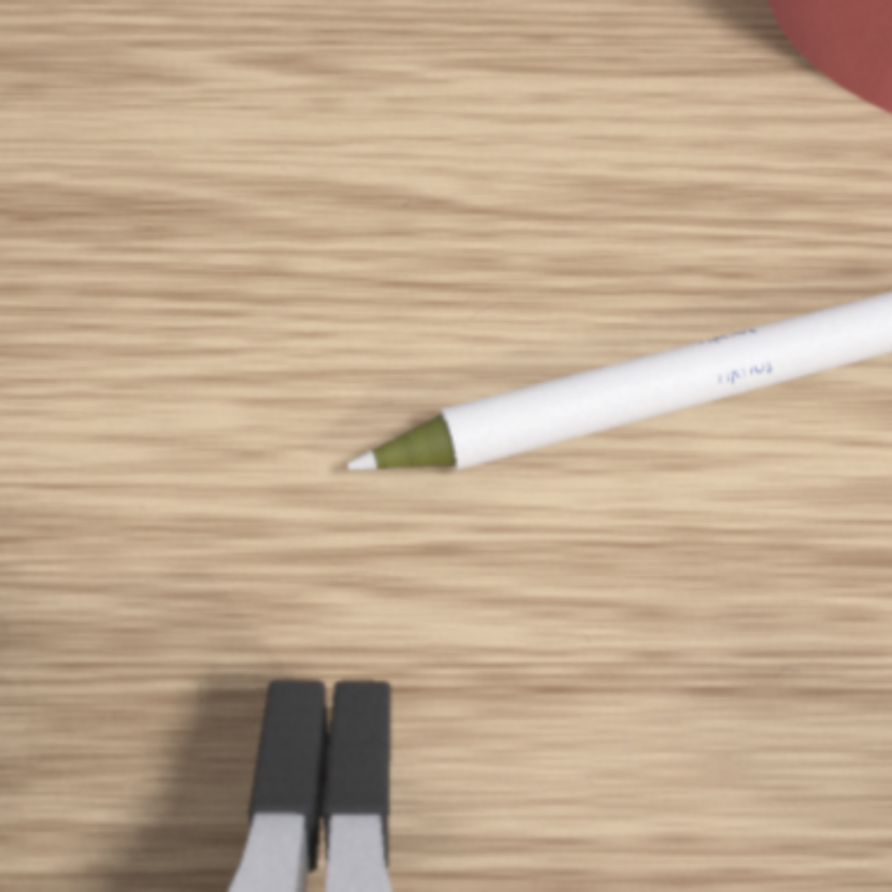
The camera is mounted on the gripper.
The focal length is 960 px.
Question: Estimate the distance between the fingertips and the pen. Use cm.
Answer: 8.3 cm

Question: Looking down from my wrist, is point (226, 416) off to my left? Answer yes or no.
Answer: yes

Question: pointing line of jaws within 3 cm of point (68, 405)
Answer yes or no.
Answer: no

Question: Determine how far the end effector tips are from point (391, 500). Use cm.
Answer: 4.4 cm

